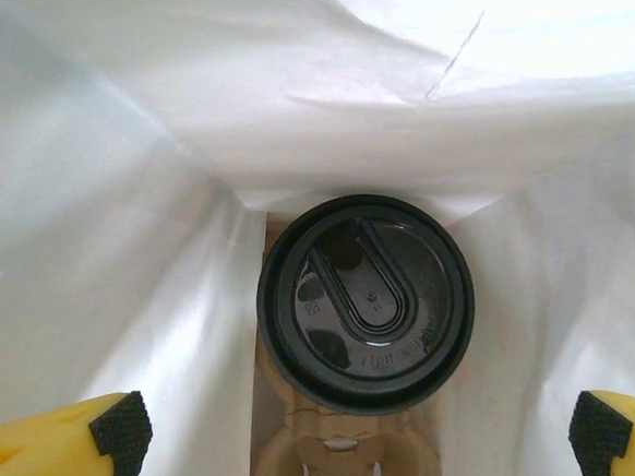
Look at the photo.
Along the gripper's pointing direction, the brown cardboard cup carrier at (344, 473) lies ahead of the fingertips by 11.8 cm.
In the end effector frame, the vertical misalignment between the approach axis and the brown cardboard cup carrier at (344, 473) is 17.6 cm down.
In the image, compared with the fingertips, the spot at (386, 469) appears lower.
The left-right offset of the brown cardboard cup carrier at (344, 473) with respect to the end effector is 0.6 cm to the left.
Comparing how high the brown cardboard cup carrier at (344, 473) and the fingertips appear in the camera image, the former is lower.
